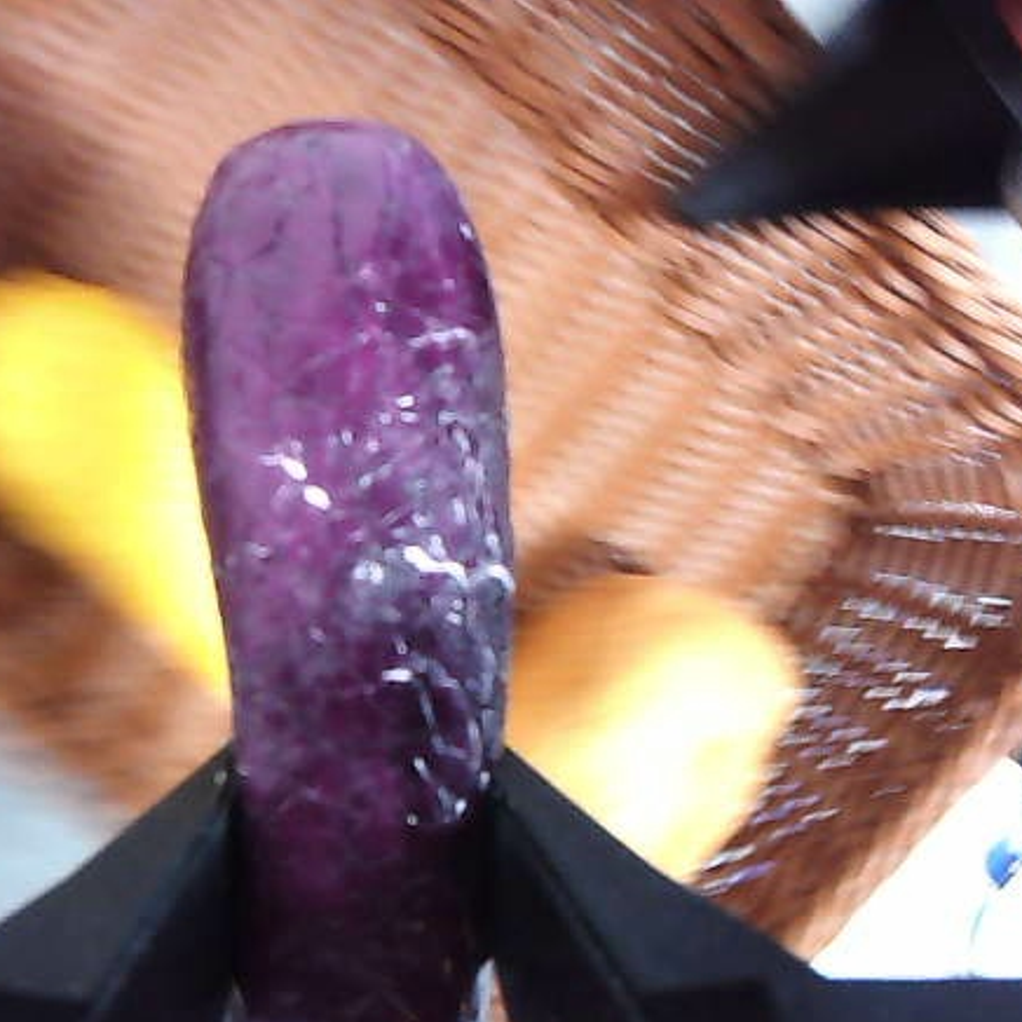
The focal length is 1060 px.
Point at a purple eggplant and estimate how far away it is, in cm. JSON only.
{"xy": [341, 343], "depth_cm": 8.8}
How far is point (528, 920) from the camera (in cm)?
9.6
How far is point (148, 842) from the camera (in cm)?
9.8
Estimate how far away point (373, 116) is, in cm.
27.2
